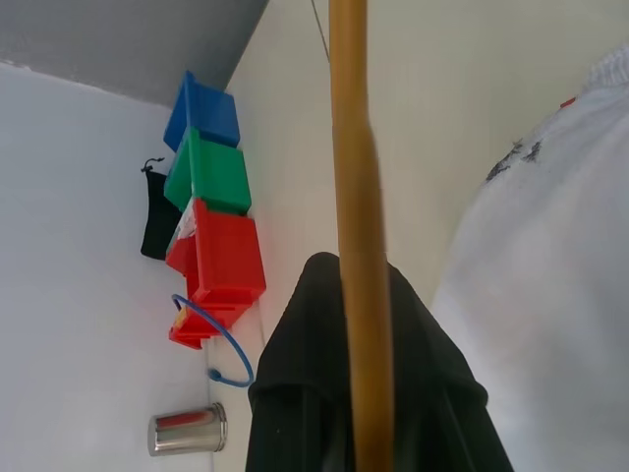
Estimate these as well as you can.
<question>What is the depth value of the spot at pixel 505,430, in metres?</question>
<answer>roughly 0.175 m</answer>
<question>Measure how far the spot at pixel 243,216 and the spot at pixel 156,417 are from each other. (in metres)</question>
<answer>roughly 0.281 m</answer>
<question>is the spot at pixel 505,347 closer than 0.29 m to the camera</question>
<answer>yes</answer>
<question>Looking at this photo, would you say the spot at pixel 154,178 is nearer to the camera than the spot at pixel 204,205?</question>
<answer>no</answer>
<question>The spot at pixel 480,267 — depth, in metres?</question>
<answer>roughly 0.189 m</answer>
